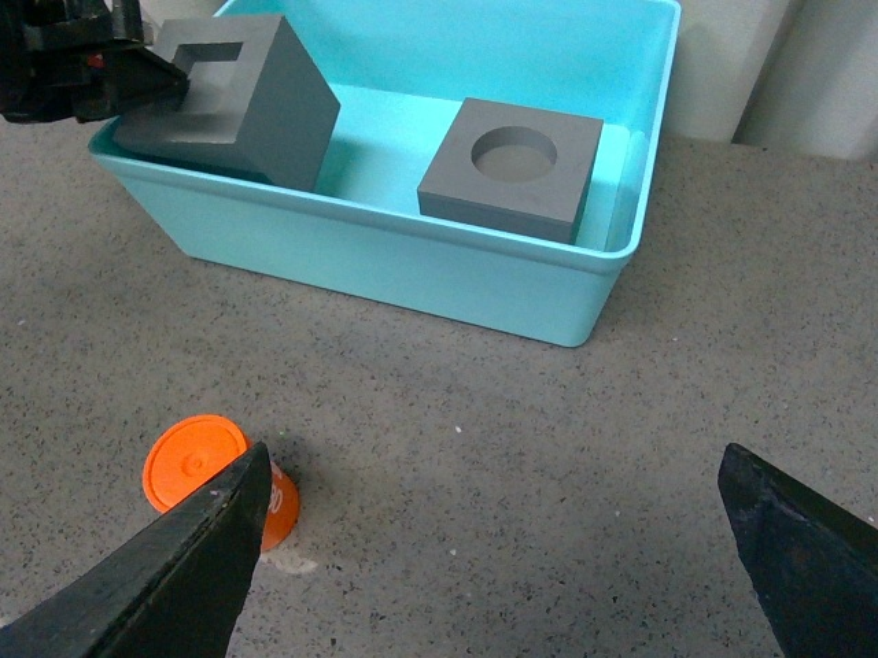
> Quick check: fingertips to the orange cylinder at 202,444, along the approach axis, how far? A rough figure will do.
Roughly 4 in
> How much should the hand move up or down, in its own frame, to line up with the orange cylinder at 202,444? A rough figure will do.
Down 4 in
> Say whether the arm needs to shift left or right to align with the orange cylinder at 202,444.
Left
